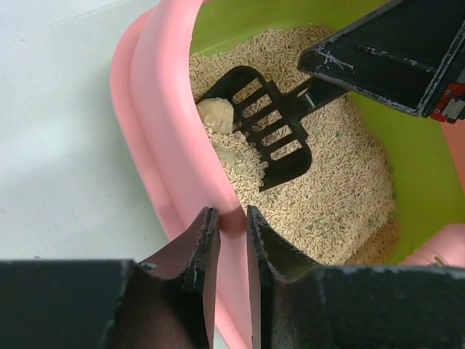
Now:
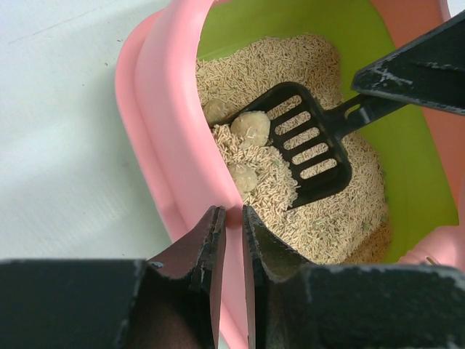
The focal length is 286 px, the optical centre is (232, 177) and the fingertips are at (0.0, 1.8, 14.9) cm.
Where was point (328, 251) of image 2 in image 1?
[332, 250]
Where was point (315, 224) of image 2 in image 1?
[319, 222]
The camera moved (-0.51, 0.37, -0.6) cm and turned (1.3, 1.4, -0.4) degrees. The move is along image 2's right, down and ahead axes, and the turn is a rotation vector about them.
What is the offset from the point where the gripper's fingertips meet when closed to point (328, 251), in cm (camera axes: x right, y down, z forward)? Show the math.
Match in image 1: (332, 250)
Lens distortion: small
Corrected for the turn = (332, 250) rotated by (-1.3, -1.4, 0.4) degrees = (324, 257)
Shift in y = 257 - 251 = 6 px, too small to triangulate
Depth ≈ 30.4 cm
Right of the camera = (x - centre x) · depth / focal length = (328 - 232) · 30.4 / 286 = 10.2 cm
Down from the camera = (y - centre y) · depth / focal length = (251 - 177) · 30.4 / 286 = 7.9 cm
From the fingertips = (right, down, depth) - fingertips = (10.2, 7.9, 30.4) - (0.0, 1.8, 14.9) = (10.2, 6.1, 15.5) cm
Is that point where the fingertips would close? no
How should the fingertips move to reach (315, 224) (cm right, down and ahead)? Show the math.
Match in image 1: (319, 222)
Lens distortion: small
Corrected for the turn = (319, 222) rotated by (-1.3, -1.4, 0.4) degrees = (311, 229)
Shift in y = 229 - 224 = 5 px, too small to triangulate
Depth ≈ 30.4 cm
Right of the camera = (x - centre x) · depth / focal length = (315 - 232) · 30.4 / 286 = 8.8 cm
Down from the camera = (y - centre y) · depth / focal length = (224 - 177) · 30.4 / 286 = 5.0 cm
From the fingertips = (right, down, depth) - fingertips = (8.8, 5.0, 30.4) - (0.0, 1.8, 14.9) = (8.8, 3.2, 15.5) cm
Is that point where the fingertips would close? no
